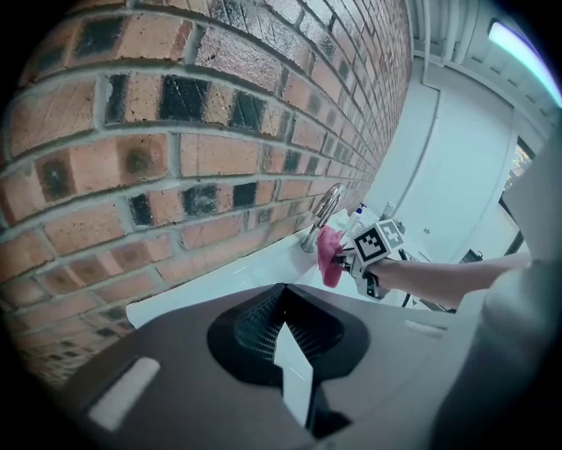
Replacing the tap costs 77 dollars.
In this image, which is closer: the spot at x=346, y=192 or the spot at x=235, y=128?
the spot at x=235, y=128
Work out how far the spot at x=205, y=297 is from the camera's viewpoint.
220 millimetres
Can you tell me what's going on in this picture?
A tilted fisheye view shows a brick wall beside a white sink area with a metal tap, where an arm reaches in with a device bearing black-and-white square markers near something pink.
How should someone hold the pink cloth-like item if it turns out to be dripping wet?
Grip it gently over the sink
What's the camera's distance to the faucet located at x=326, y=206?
253 millimetres
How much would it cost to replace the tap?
77 dollars
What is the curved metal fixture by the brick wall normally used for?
Running water into the sink
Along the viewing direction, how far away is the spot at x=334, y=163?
373 millimetres
